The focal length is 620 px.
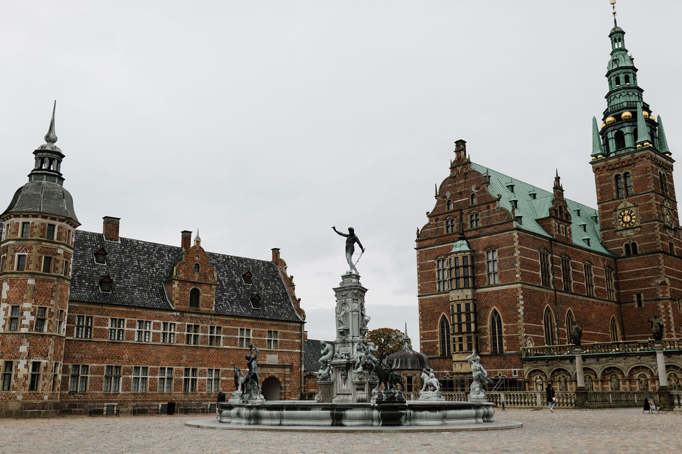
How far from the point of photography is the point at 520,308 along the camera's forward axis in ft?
140

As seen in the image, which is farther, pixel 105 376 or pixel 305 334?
pixel 305 334

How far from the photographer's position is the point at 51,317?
32.3 metres

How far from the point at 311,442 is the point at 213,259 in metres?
31.2

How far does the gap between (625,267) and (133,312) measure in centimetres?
4054

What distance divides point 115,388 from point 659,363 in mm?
29621

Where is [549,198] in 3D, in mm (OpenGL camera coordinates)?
(16926, 2344, -50000)

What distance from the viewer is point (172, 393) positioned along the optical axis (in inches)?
1497

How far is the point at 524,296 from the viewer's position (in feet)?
141

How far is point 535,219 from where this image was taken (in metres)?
48.5

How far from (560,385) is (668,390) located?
11.7m

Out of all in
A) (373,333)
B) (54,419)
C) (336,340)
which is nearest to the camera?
(336,340)

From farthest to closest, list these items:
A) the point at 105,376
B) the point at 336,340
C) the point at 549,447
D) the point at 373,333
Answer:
the point at 373,333
the point at 105,376
the point at 336,340
the point at 549,447

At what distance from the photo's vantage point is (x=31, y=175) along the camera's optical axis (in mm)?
34875

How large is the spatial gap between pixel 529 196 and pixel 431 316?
13405 mm

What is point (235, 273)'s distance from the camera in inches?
1774

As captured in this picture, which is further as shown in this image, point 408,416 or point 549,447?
point 408,416

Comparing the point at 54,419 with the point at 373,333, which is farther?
the point at 373,333

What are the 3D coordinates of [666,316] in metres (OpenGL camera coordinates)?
(26.65, -7.35, -50.44)

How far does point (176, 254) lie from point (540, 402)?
2540 centimetres

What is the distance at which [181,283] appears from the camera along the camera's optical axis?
1582 inches

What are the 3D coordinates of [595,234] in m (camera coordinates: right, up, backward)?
(23.07, -0.64, -55.75)

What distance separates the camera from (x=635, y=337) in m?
51.4
